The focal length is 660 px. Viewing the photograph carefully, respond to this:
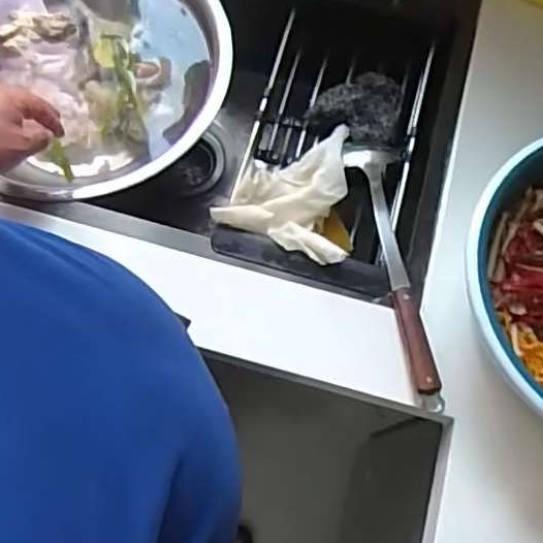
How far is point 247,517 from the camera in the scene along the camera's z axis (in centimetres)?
136.5

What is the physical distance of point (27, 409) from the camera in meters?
0.275

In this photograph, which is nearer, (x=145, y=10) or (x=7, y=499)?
(x=7, y=499)

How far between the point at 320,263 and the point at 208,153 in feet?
1.232

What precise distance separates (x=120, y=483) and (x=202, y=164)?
738 mm

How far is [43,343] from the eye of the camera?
30.3cm

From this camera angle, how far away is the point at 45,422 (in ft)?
0.919

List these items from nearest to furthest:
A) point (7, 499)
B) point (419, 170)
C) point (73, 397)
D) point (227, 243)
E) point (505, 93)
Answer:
point (7, 499)
point (73, 397)
point (227, 243)
point (419, 170)
point (505, 93)

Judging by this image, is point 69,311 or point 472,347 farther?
point 472,347

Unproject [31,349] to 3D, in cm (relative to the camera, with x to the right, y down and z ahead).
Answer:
(-10.9, 3.5, 29.4)

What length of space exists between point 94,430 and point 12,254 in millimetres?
96

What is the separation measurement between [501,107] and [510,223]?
0.983 ft

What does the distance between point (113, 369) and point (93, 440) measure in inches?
1.85

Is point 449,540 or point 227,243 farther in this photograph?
point 449,540

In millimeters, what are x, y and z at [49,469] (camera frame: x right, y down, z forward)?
(-91, 81, 265)

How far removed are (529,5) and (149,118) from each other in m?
0.492

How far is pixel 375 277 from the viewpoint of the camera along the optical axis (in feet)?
2.254

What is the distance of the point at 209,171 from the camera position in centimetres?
98.4

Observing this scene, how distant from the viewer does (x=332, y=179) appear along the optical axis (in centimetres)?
73.0

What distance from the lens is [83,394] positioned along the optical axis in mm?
309

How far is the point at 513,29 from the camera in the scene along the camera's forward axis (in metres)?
0.853

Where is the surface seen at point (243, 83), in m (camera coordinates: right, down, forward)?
(-0.043, -0.283, 0.988)

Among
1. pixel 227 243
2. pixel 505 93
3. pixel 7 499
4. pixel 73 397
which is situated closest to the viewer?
pixel 7 499
